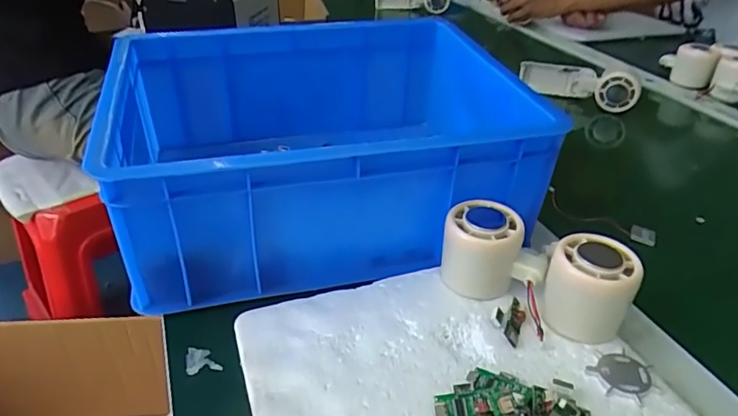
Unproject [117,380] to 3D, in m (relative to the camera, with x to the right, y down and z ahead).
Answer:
(-0.475, 0.325, 1.008)

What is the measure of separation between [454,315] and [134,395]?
876mm

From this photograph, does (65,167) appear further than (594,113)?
Yes

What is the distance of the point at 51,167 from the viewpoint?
1052mm

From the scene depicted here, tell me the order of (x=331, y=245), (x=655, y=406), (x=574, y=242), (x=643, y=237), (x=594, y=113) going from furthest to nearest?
(x=594, y=113) → (x=643, y=237) → (x=331, y=245) → (x=574, y=242) → (x=655, y=406)

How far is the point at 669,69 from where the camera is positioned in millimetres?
853

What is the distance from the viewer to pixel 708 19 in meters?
1.069

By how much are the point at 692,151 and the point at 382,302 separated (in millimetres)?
1058

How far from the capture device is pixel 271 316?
383 mm

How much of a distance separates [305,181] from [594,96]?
54.0cm

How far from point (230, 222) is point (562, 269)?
227 millimetres

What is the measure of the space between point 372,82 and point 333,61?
0.065 metres

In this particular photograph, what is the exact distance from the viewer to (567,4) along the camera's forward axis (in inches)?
40.96

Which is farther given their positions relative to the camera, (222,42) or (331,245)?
(222,42)

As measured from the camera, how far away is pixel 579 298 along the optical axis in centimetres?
35.1

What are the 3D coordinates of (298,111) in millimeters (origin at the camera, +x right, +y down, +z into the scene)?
(-83, -115, 632)

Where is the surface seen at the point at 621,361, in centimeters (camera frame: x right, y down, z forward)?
(16.4, 10.0, 34.7)

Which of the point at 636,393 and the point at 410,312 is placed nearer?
the point at 636,393

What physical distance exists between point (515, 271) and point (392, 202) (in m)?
0.102

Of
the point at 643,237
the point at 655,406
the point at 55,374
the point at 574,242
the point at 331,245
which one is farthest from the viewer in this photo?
the point at 55,374

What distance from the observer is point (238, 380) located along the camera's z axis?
348 millimetres

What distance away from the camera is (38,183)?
1.064 meters

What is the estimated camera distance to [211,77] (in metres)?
0.542
